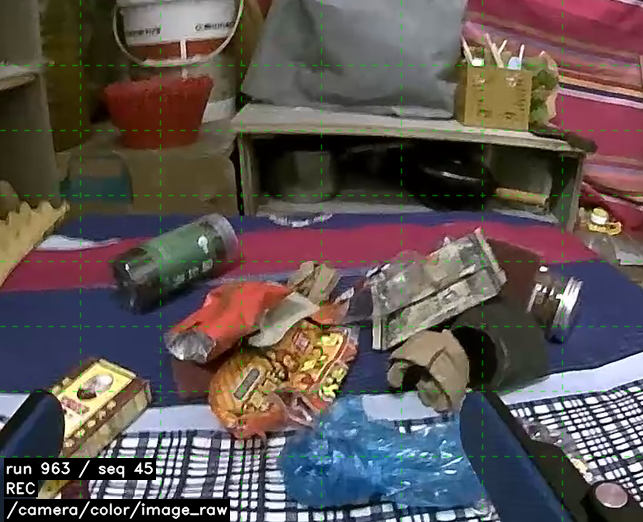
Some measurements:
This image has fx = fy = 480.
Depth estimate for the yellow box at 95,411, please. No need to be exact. 288 mm
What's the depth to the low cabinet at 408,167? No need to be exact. 1071 mm
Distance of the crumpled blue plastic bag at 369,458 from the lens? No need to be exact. 257 mm
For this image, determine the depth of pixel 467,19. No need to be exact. 1157 mm
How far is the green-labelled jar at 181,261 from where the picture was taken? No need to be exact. 449 mm
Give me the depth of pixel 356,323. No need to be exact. 423 mm
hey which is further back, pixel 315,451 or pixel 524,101 pixel 524,101
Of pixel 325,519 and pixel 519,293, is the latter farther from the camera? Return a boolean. true
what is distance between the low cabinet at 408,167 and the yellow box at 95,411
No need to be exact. 912 mm
